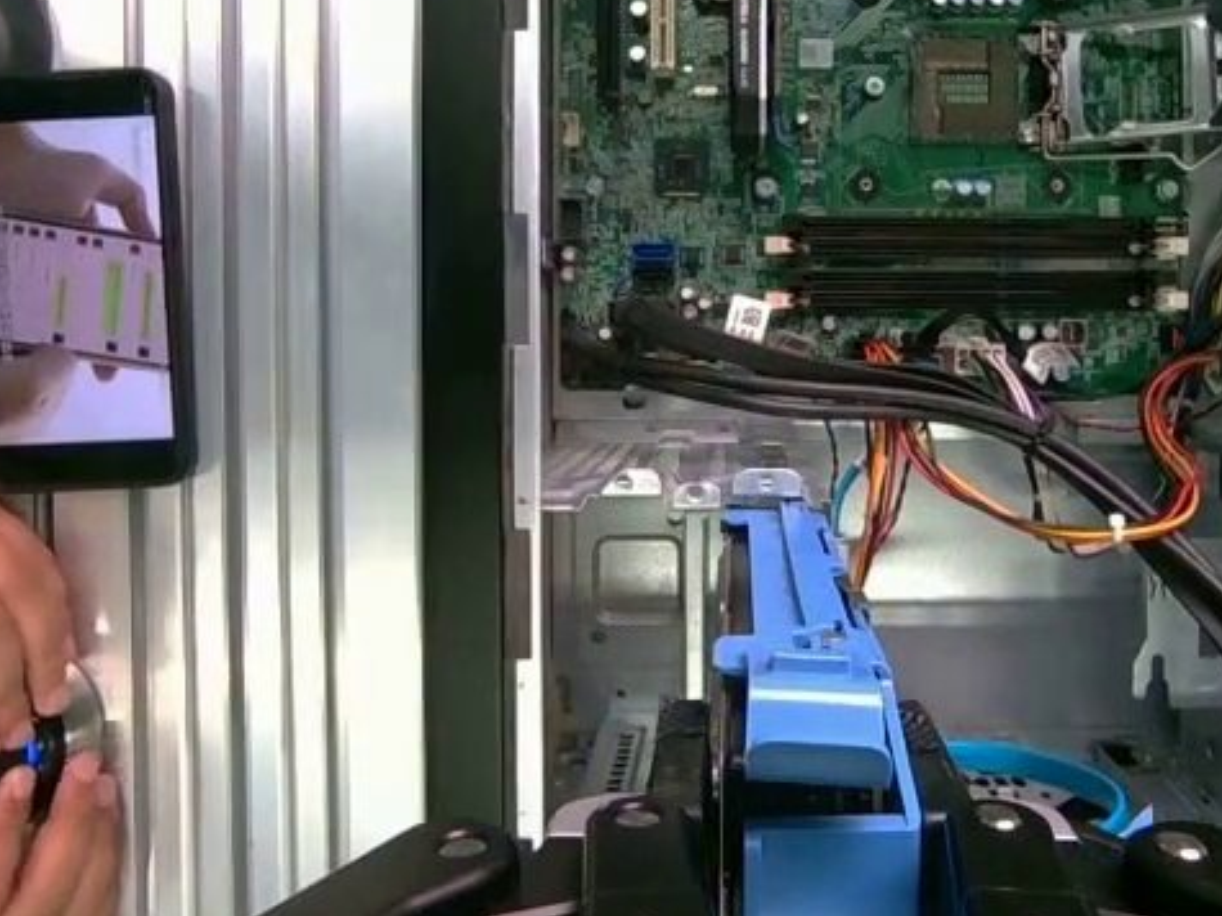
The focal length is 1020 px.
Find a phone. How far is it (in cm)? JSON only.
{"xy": [75, 276], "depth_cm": 40.0}
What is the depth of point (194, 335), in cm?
41.1
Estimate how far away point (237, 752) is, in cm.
41.6
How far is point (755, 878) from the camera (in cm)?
11.9
